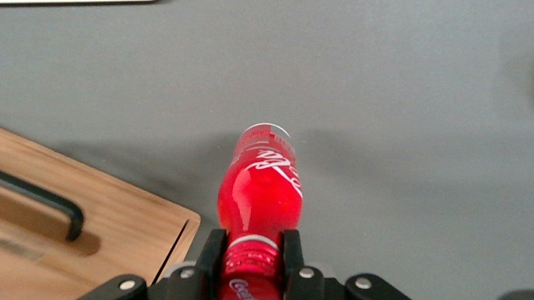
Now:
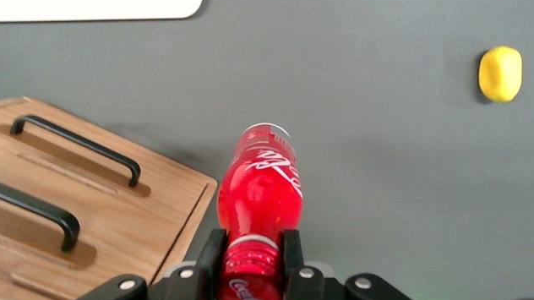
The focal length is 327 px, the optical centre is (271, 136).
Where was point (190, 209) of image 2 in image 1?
[157, 267]
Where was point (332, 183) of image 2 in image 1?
[349, 217]
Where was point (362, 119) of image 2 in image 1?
[390, 136]
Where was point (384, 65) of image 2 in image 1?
[421, 64]
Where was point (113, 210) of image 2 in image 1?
[28, 288]
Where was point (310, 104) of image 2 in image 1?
[322, 116]
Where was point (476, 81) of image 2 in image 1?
out of view
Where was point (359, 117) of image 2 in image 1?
[386, 133]
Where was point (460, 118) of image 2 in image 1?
[518, 134]
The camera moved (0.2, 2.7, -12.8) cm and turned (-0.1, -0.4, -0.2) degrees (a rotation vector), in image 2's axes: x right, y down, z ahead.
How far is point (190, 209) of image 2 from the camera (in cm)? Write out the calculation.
Match in image 1: (157, 267)
Lens distortion: small
Without the rotation = (157, 267) rotated by (0.1, 0.4, 0.2) degrees = (159, 266)
Shift in y = 266 - 209 = 57 px
Pixels from centre = 266 - 136 = 130 px
Depth = (focal length * move down - pixels from centre * move ahead) / shift = (327 * 2.7 - 130 * (-12.8)) / 57 = (882.9 - (-1664)) / 57 = 2546.9 / 57 = 44.7 cm
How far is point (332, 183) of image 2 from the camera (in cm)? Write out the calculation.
Match in image 1: (349, 217)
Lens distortion: small
Without the rotation = (349, 217) rotated by (0.1, 0.4, 0.2) degrees = (351, 217)
Shift in y = 217 - 183 = 34 px
Pixels from centre = 217 - 136 = 81 px
Depth = (focal length * move down - pixels from centre * move ahead) / shift = (327 * 2.7 - 81 * (-12.8)) / 34 = (882.9 - (-1036.8)) / 34 = 1919.7 / 34 = 56.5 cm
